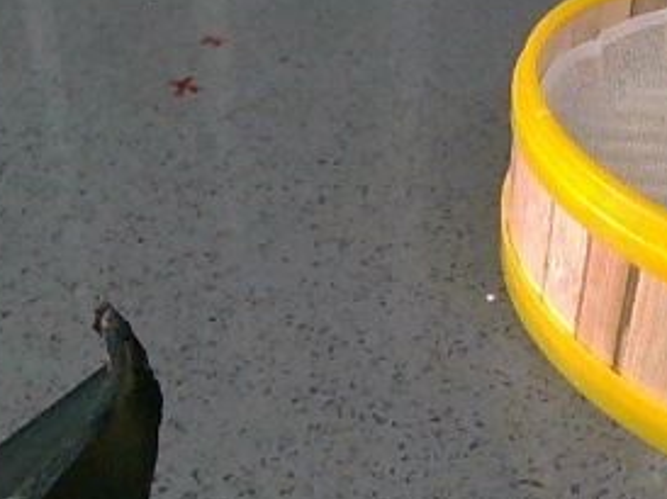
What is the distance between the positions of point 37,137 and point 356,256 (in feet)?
0.489

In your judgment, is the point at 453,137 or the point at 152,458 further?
the point at 453,137

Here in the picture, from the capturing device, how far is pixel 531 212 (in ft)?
0.880

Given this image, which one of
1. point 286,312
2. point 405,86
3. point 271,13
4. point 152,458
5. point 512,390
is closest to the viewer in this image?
point 152,458

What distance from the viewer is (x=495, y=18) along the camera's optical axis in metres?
0.482

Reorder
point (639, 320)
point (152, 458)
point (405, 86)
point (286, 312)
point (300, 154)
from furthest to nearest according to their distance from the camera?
point (405, 86), point (300, 154), point (286, 312), point (639, 320), point (152, 458)

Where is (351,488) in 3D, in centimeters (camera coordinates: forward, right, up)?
(24.3, 0.5, -5.8)

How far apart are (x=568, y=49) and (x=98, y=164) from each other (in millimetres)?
178

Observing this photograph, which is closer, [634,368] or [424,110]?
[634,368]

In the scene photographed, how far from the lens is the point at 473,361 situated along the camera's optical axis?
277mm

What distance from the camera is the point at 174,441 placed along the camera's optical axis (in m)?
0.259

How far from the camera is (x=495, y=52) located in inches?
17.63

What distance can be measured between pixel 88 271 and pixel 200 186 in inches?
2.23

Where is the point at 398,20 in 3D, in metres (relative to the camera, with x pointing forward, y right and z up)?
(0.481, 0.033, 0.114)

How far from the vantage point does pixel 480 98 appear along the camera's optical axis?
16.08 inches

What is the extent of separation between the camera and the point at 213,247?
32.8 centimetres

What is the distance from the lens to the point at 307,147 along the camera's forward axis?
379mm

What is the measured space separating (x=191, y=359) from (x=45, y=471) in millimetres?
203

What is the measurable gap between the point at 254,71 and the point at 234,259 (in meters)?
0.141

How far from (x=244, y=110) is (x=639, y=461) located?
0.227 meters

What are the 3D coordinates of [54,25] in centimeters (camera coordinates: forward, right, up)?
(48.5, -13.3, 10.9)

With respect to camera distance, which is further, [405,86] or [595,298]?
[405,86]

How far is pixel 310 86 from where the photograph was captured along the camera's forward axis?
423 millimetres
